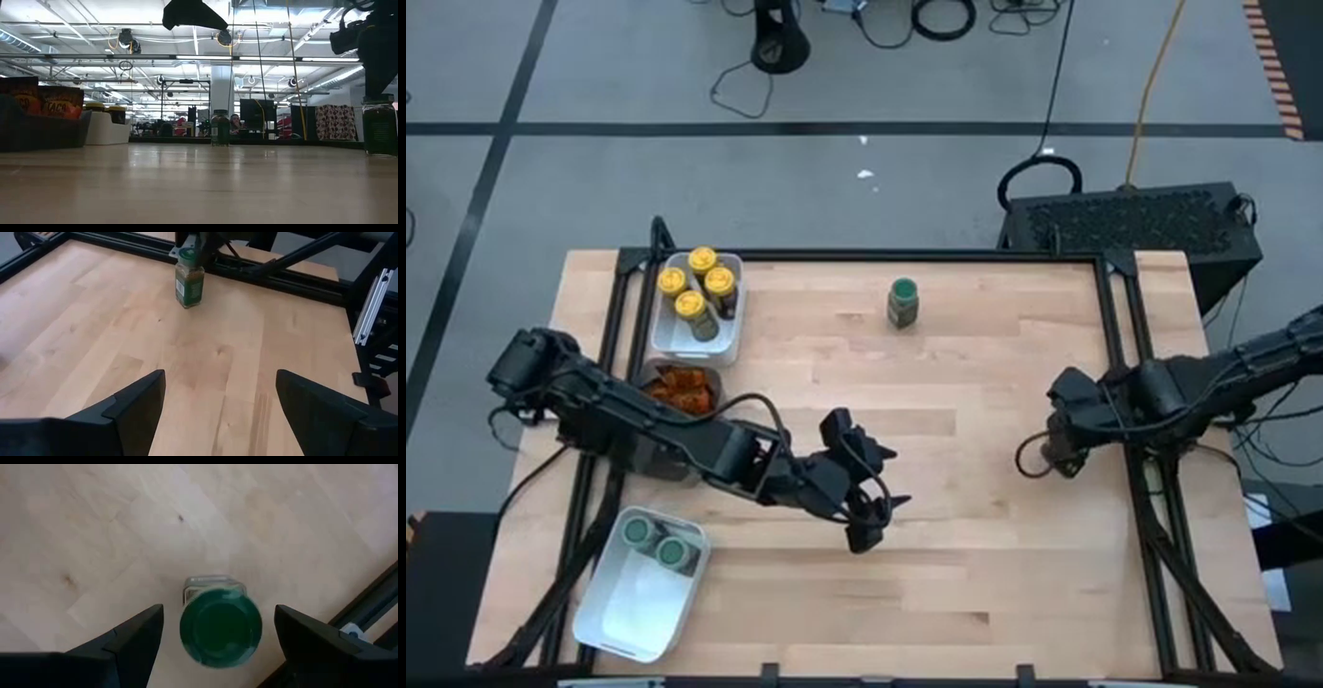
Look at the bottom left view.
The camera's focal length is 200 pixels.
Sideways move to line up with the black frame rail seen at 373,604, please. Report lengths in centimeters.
right 16.8 centimeters
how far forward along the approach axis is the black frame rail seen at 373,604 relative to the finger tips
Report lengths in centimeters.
8.8 centimeters
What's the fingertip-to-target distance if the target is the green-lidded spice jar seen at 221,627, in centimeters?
1.1 centimeters
